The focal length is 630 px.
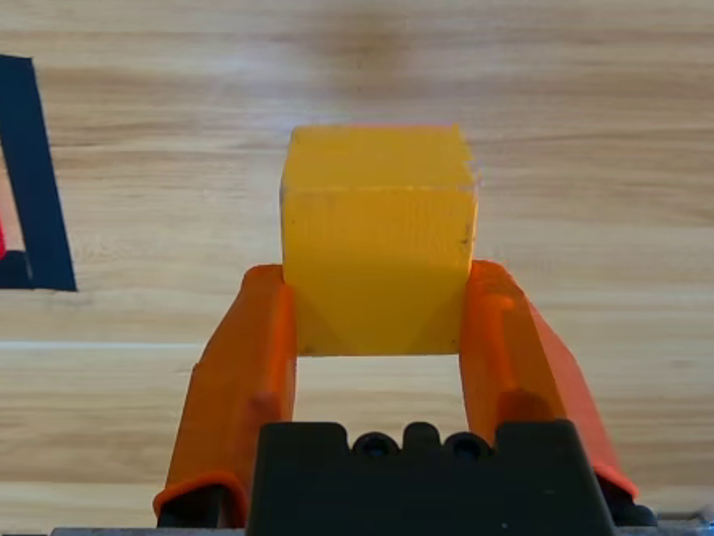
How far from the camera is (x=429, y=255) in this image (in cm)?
13.2

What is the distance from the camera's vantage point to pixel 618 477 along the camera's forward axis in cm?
9.1

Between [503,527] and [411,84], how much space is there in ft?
0.639

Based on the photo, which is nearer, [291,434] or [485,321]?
[291,434]

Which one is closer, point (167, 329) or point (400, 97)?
point (400, 97)

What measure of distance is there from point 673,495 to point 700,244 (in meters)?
0.154

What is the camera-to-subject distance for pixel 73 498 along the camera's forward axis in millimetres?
341

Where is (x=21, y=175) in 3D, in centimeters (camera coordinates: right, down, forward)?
(-13.7, -3.8, 25.4)

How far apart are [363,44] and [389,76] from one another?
0.015 meters

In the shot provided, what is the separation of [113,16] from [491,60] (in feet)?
0.461

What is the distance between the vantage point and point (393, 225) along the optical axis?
0.129 meters

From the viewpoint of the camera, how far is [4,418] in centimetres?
31.4

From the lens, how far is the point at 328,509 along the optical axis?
7.2 cm

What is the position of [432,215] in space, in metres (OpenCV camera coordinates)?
(0.015, -0.011, 0.127)

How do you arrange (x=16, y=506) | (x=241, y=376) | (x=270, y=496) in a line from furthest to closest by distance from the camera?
(x=16, y=506) → (x=241, y=376) → (x=270, y=496)

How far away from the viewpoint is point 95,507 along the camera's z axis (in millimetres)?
345

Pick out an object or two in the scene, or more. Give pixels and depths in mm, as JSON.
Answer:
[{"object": "yellow cube", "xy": [374, 238], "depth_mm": 130}, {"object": "tape rectangle", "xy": [31, 174], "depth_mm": 253}]

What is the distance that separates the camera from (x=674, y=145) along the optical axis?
25.1 cm
